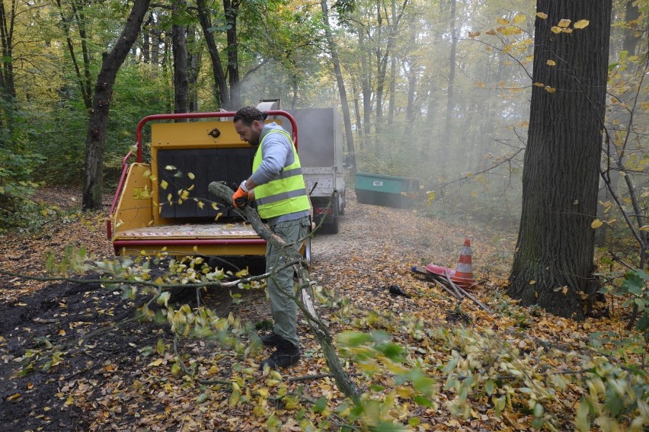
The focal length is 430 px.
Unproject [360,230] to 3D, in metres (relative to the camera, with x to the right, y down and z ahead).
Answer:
(0.98, 0.39, 11.59)

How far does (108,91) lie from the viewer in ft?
33.2

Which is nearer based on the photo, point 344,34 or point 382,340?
point 382,340

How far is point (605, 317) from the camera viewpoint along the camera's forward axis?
16.3ft

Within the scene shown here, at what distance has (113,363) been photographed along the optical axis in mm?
3906

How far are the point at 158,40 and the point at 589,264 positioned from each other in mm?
23487

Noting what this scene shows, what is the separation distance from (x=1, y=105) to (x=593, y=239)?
44.9 ft

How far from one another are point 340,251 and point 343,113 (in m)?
18.9

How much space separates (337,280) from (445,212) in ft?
33.4

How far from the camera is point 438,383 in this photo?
3352 mm

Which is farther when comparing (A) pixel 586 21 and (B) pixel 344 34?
(B) pixel 344 34

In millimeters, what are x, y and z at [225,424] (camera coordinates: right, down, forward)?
(-707, 1480, 3053)

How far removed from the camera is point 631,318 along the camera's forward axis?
4.55 meters

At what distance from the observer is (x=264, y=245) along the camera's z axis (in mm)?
4918

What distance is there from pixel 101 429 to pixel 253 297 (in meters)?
2.70

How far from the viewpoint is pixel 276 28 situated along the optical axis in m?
13.6

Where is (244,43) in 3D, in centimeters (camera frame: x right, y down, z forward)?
(-257, -552, 1370)

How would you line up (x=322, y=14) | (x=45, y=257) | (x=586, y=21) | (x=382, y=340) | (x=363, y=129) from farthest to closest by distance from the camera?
1. (x=363, y=129)
2. (x=322, y=14)
3. (x=586, y=21)
4. (x=45, y=257)
5. (x=382, y=340)

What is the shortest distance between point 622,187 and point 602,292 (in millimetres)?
7181

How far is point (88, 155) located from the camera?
34.7 feet

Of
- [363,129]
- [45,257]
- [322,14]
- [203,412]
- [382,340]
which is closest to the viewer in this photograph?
[382,340]

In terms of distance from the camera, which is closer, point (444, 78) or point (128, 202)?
point (128, 202)

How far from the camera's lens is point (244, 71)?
19.4 m
